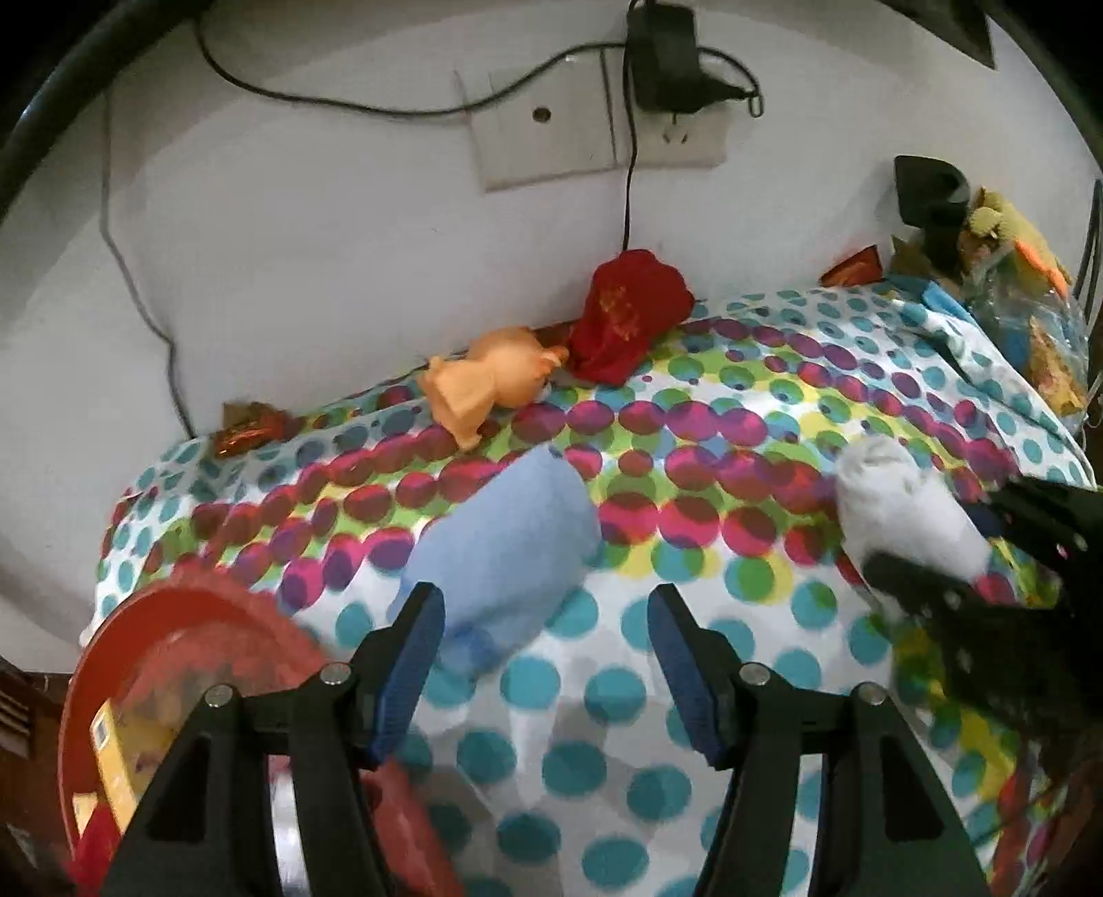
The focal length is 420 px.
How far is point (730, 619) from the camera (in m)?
0.159
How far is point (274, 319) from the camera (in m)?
0.234
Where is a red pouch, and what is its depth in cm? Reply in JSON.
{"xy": [628, 318], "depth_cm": 23.2}
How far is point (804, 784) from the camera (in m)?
0.109
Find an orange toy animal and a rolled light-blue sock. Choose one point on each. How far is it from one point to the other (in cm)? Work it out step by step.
Orange toy animal: at (490, 387), depth ~ 22.1 cm
Rolled light-blue sock: at (504, 546), depth ~ 15.3 cm
Offset in the image plane ~ 7.4 cm
Depth offset = 22.1 - 15.3 = 6.8 cm
Distance = sqrt(offset in the image plane**2 + depth offset**2) = sqrt(7.4**2 + 6.8**2) = 10.0 cm
